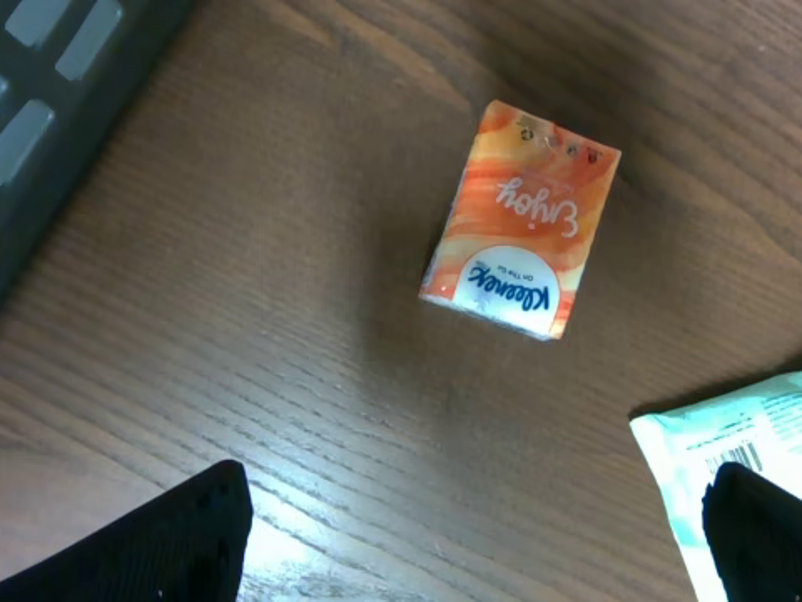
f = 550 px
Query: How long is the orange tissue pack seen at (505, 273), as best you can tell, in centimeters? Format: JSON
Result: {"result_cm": 7.4}
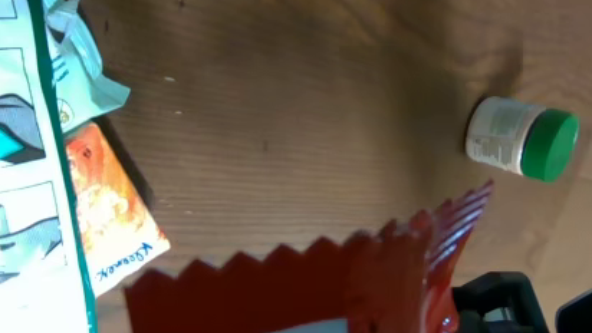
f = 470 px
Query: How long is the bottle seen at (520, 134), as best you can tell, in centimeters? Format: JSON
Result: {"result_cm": 9.7}
